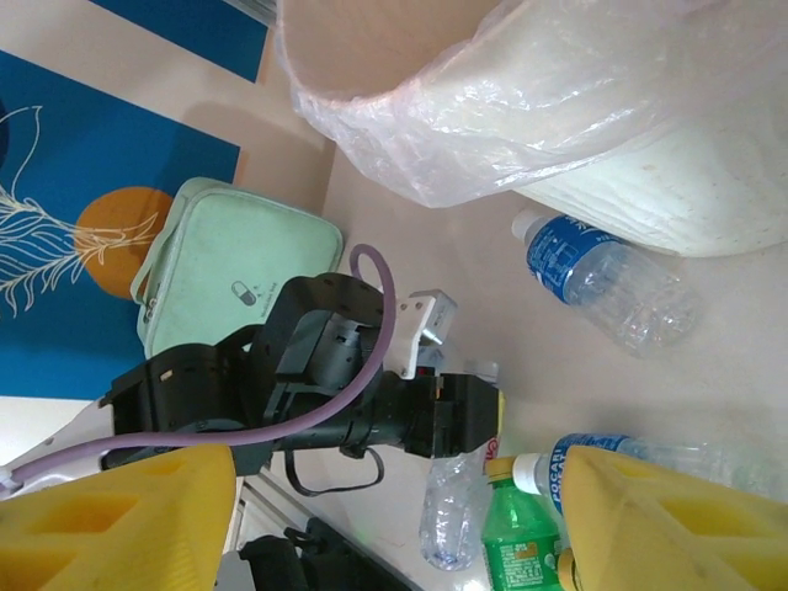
Starting at the middle of the photo, does the path to the white cap near (523, 470) head away from or towards the left border?
away from
Sliding the camera sideways to get the white cap near (523, 470) out of the shot quickest, which way should it move, right or left?
left
After a pan to centre the green bottle near (521, 536) that goes twice as far as needed, on which side of centre does the green bottle near (521, 536) end up, right or left?
left
